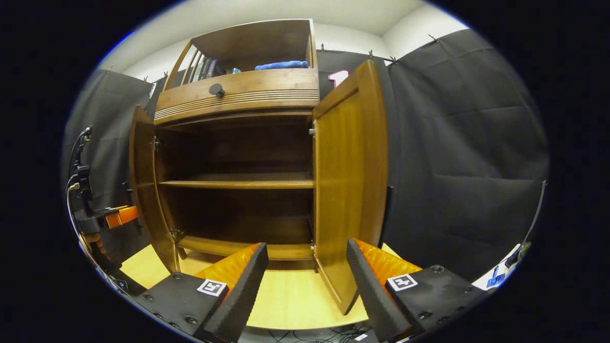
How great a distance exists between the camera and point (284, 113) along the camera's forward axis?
430 millimetres

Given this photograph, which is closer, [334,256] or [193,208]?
[334,256]

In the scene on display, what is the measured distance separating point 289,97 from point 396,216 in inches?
42.51

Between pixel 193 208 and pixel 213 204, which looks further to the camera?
pixel 213 204

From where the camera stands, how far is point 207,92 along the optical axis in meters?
0.392

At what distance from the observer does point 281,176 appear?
1.974 ft

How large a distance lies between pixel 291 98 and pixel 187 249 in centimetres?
87.7

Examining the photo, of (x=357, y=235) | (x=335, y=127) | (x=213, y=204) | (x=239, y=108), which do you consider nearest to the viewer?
(x=357, y=235)

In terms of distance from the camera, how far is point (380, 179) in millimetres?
167

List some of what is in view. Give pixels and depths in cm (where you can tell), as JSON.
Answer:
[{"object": "blue cloth", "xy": [280, 65], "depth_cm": 42.7}, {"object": "wooden shoe cabinet", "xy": [239, 89], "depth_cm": 40.0}, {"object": "tabletop", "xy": [285, 303]}, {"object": "round drawer knob", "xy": [217, 90], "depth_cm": 35.5}]

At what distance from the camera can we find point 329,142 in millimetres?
329

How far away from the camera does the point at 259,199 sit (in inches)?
34.36

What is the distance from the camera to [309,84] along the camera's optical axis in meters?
0.414

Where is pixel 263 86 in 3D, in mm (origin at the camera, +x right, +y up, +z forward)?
(-118, 279, 405)

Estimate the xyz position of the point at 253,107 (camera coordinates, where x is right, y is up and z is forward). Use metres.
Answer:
(-0.142, 0.202, 0.406)

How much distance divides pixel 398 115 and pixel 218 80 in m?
1.128

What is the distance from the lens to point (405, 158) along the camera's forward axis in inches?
37.60

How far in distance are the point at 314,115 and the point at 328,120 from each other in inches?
4.27
